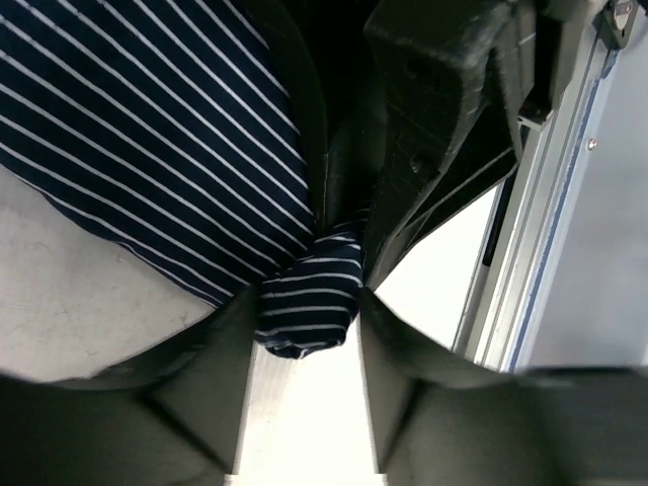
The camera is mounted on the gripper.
<question>Depth estimate for the point at (233, 148), please. Report lengths in cm. Answer in JSON.</question>
<answer>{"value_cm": 14.3}</answer>
<question>Depth estimate for the point at (24, 162), please. Report lengths in cm. Answer in JSON.</question>
<answer>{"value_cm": 11.3}</answer>
<question>Depth estimate for the point at (113, 234), please. Report lengths in cm. Answer in JSON.</question>
<answer>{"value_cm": 13.2}</answer>
<question>Depth estimate for the point at (248, 240), please. Report lengths in cm. Answer in JSON.</question>
<answer>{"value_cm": 15.6}</answer>
<question>Depth estimate for the point at (389, 467), please. Report lengths in cm. Answer in JSON.</question>
<answer>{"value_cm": 8.8}</answer>
